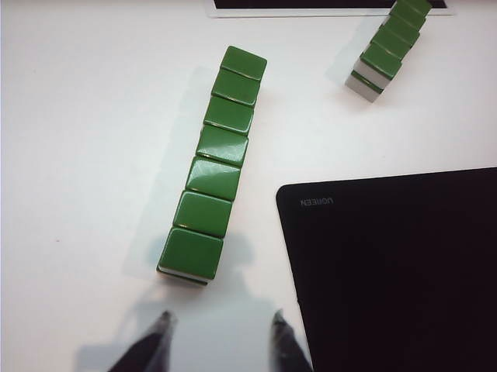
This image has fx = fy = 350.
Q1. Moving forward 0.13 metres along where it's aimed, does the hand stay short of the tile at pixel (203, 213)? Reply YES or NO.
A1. YES

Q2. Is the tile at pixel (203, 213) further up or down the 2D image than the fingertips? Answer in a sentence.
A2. In the 2D image, the tile at pixel (203, 213) appears further up.

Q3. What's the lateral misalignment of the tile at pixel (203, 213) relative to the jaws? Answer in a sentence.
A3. The lateral move that lines the hand up with the tile at pixel (203, 213) is 0.035 metres left.

